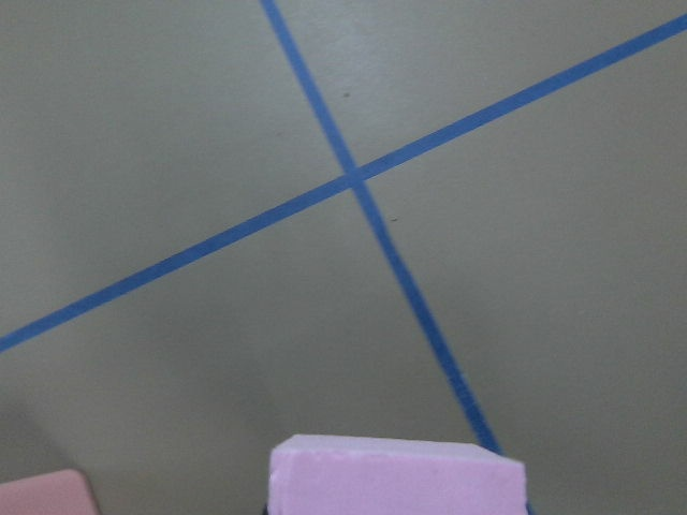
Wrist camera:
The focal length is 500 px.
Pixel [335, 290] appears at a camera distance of 325 mm.
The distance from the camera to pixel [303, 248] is 333 mm.
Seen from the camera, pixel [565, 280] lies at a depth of 311 mm.
